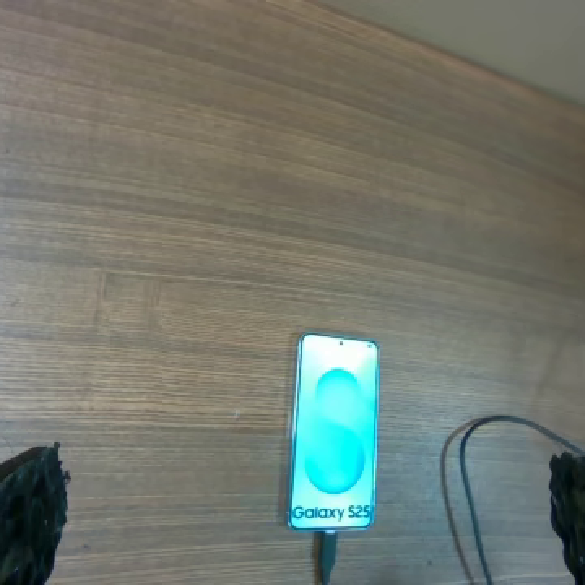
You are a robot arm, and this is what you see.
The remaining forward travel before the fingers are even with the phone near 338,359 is 28.4 cm.
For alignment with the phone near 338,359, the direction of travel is right.
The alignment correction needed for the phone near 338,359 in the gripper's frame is 1.5 cm right and 16.0 cm down.
